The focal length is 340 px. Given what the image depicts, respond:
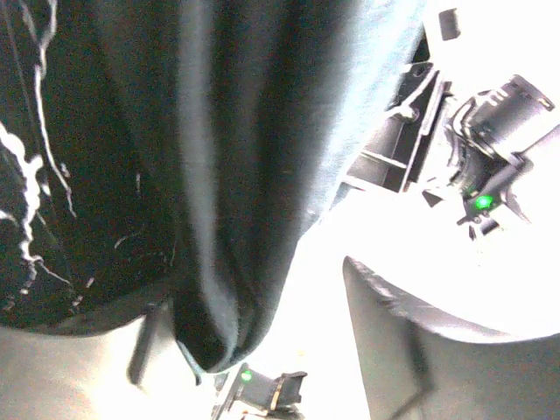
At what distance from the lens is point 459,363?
0.185 feet

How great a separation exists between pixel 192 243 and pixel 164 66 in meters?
0.045

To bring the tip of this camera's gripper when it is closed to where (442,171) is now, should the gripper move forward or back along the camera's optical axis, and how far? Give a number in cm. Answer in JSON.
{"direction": "forward", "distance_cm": 12.8}

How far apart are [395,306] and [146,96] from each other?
79 mm

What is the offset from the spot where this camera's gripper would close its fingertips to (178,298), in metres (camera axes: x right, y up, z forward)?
(-0.029, -0.006, -0.048)

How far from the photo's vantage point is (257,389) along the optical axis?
60.2cm

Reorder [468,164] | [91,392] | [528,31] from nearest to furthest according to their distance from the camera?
[91,392] < [468,164] < [528,31]

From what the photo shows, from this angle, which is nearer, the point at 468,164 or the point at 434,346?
the point at 434,346

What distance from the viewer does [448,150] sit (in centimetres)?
27.2

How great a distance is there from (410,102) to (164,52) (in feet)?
0.699

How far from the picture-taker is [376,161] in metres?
0.244

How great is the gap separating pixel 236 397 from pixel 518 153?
1.825 ft

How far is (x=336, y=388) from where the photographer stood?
1.873 feet

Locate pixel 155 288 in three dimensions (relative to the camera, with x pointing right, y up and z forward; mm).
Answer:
(-36, -21, 96)

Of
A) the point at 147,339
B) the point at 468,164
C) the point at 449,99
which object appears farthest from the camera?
the point at 468,164

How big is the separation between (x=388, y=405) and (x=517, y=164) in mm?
288

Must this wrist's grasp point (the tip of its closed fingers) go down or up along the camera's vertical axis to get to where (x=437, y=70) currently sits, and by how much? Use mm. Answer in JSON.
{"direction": "up", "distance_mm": 120}

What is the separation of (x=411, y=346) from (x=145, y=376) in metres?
0.064

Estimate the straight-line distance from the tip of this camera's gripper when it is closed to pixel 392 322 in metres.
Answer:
0.068

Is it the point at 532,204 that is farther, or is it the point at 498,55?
the point at 498,55

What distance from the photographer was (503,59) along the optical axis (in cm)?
48.3

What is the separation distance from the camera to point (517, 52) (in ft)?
1.553

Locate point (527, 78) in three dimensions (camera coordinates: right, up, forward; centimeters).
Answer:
(19.8, 10.9, 27.2)

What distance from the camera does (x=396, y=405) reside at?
0.284ft

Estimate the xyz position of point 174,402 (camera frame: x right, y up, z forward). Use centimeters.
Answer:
(-3.3, -5.9, 10.6)

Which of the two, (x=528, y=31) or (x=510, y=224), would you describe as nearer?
(x=510, y=224)

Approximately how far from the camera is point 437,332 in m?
0.065
